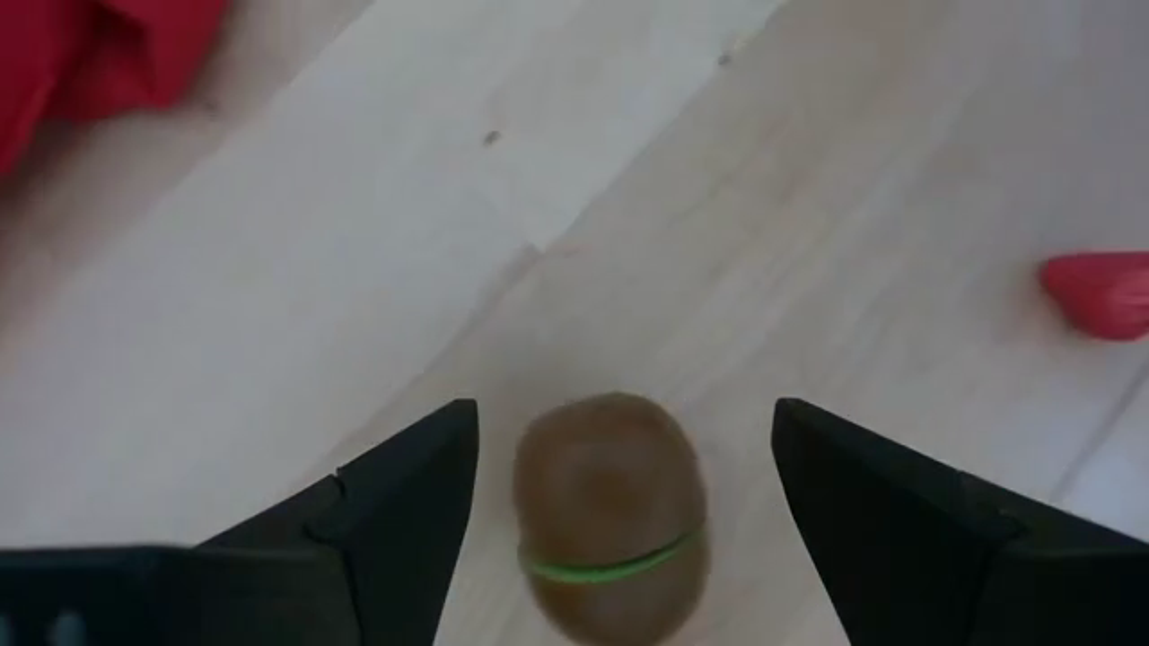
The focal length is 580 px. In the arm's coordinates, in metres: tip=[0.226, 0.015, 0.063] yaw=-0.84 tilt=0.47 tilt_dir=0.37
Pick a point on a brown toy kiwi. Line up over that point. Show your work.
Brown toy kiwi: at (607, 478)
Where the gripper would land: (570, 410)
Offset right in the picture: about 0.002 m
Offset up in the picture: about -0.014 m
Picture right, in the arm's axes = (cos(yaw), sin(yaw)) = (cos(-0.84), sin(-0.84)) = (0.667, -0.745)
Picture up, in the arm's axes = (-sin(yaw), cos(yaw)) = (0.745, 0.667)
Move = offset right * picture right + offset up * picture up = 0.002 * (0.667, -0.745) + (-0.014) * (0.745, 0.667) = (-0.009, -0.011) m
Goal = tip + move = (0.226, 0.015) + (-0.009, -0.011) = (0.217, 0.004) m
Distance to move = sqrt((-0.009)^2 + (-0.011)^2) = 0.014 m
Lined up before moving (within 0.02 m)? 0.014 < 0.02, so yes
